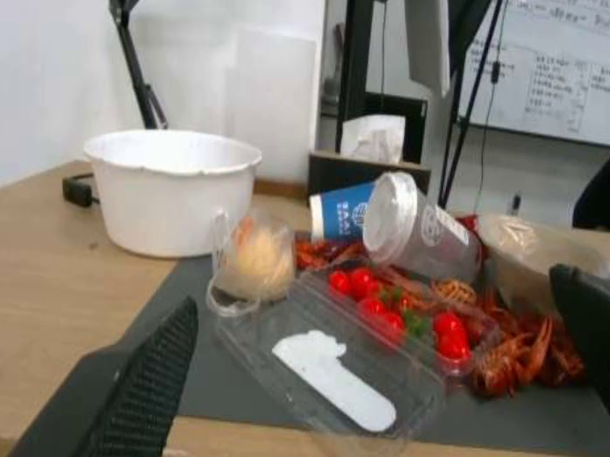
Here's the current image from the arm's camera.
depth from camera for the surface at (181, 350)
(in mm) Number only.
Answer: 106
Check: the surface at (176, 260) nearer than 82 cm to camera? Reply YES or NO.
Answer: YES
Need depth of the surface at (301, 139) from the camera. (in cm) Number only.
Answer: 83.4
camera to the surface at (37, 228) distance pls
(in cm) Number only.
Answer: 58.1
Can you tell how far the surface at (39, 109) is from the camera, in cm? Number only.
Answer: 88.8
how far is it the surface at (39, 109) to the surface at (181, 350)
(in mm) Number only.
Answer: 945
